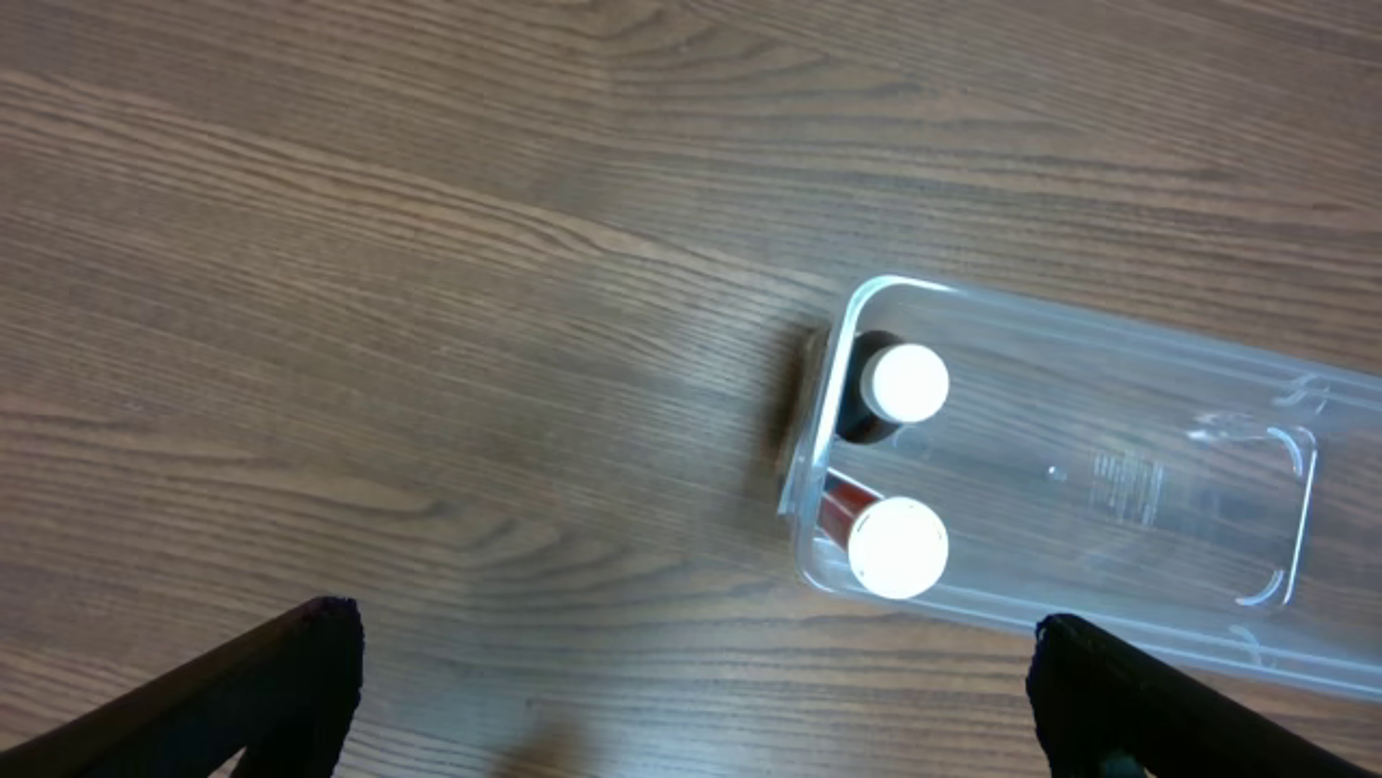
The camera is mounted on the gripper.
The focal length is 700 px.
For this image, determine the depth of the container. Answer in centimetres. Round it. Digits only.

39

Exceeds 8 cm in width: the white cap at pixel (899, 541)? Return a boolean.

false

